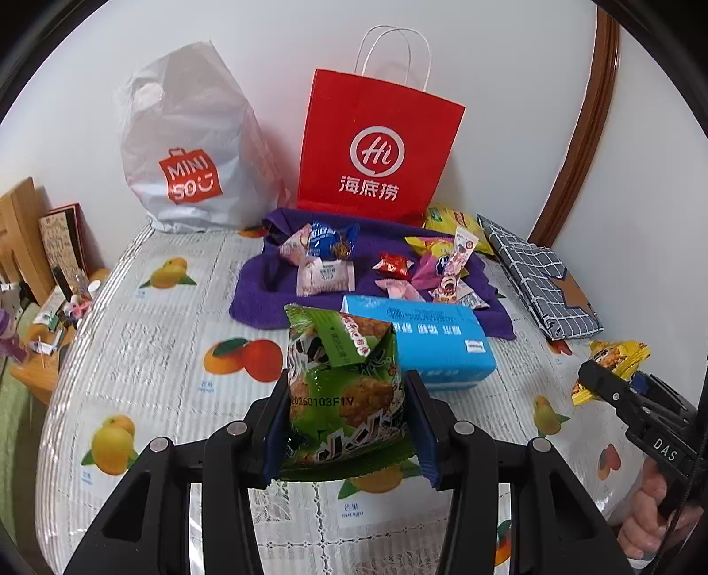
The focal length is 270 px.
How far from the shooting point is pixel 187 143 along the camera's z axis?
10.50 inches

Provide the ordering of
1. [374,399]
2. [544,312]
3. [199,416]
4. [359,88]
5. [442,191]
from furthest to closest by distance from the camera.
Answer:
1. [442,191]
2. [544,312]
3. [359,88]
4. [199,416]
5. [374,399]

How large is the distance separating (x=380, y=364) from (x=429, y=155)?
0.400 meters

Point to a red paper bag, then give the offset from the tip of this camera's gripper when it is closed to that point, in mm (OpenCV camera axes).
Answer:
(375, 146), offset (41, -281, 231)

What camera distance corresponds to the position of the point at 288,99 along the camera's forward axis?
1.240 feet

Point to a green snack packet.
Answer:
(343, 389)

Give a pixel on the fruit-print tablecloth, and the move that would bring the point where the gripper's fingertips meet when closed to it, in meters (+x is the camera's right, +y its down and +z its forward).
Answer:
[167,367], offset (-0.186, 0.027, 0.099)

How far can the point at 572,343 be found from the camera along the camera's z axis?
0.393m

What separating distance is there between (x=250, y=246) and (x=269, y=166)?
0.136 metres

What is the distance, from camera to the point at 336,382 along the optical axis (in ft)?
0.278

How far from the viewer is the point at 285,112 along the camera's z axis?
39.5cm

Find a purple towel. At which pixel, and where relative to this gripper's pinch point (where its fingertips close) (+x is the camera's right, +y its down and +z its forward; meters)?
[266, 292], offset (-0.088, -0.050, 0.149)

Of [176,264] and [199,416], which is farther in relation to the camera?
[176,264]

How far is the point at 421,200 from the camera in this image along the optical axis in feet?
1.412

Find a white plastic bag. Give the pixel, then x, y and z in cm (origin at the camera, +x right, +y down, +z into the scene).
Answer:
(190,159), at (-22.3, -20.8, 29.4)

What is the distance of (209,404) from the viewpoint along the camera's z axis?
218 mm

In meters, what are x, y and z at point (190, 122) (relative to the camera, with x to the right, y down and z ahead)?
(-0.201, -0.235, 0.241)

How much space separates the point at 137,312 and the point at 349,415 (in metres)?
0.319

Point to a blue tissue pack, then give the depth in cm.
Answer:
(425,340), 24.7 cm

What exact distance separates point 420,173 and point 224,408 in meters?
0.426

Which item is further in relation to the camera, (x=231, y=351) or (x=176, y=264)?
(x=176, y=264)

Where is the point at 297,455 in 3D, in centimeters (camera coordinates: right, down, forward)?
(-1.8, 5.1, 8.3)

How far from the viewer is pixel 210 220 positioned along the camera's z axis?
38.5cm
